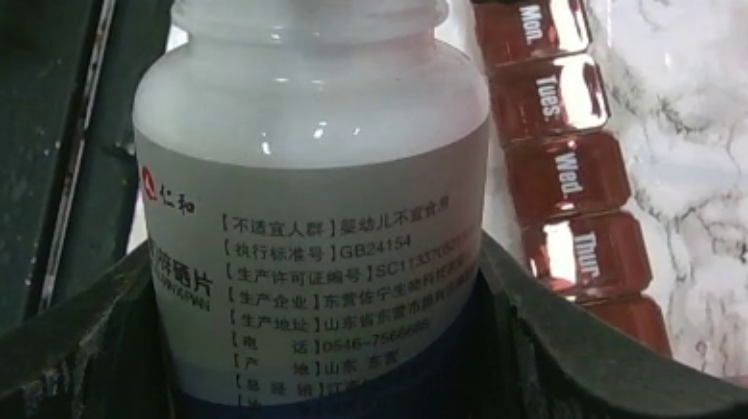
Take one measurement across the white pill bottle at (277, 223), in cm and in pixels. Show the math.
Actual span ≈ 4.6 cm
Opposite edges: (147, 223), (481, 223)
Span in pixels = 481 - 147 = 334 px
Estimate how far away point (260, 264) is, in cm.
9.2
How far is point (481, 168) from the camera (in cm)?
10.6
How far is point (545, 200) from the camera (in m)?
0.257
